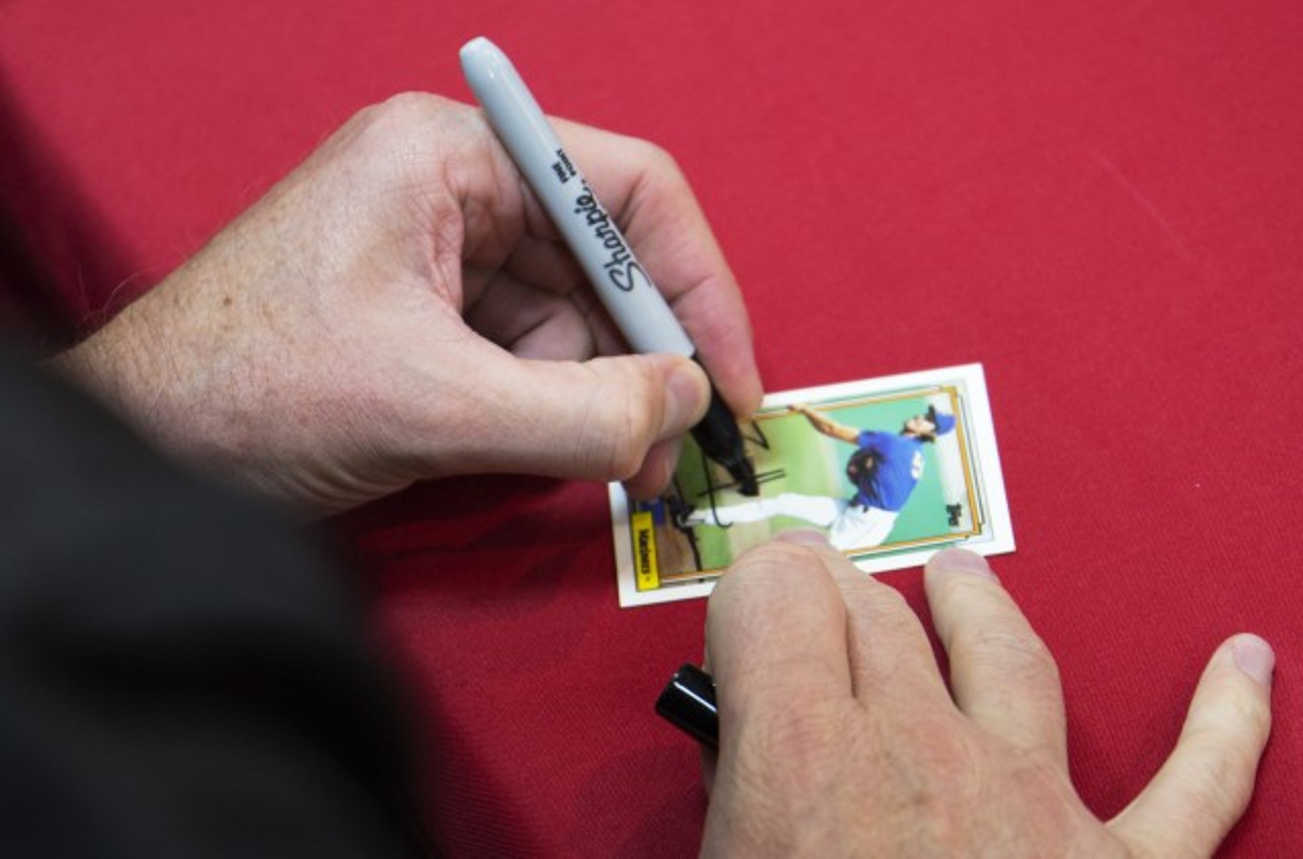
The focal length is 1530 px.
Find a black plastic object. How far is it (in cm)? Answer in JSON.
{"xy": [691, 705], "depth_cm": 29.6}
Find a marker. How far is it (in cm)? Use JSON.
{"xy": [593, 241], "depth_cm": 33.6}
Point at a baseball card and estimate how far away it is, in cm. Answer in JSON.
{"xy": [827, 483], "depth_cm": 34.9}
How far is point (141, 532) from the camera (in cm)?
23.2
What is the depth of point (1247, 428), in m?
0.34
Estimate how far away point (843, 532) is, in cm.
34.3
